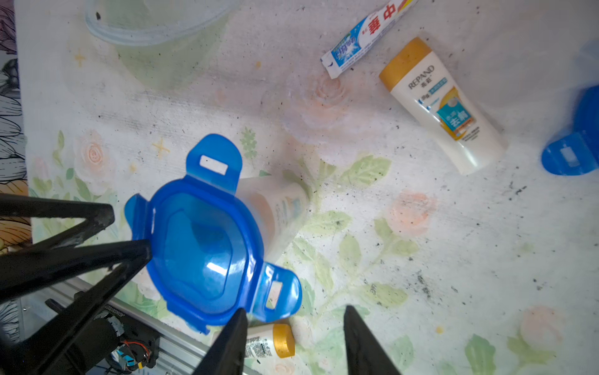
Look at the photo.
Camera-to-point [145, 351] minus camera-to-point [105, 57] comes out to 2.6 inches.
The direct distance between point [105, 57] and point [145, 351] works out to 16.9 inches.
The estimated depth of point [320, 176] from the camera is 9.4 inches.
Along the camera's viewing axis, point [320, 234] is 9.9 inches out.
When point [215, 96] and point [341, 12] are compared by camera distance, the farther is point [215, 96].
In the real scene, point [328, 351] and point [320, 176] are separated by 8.5 inches, point to point.
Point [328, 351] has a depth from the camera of 10.9 inches.
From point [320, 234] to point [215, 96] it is 7.9 inches.
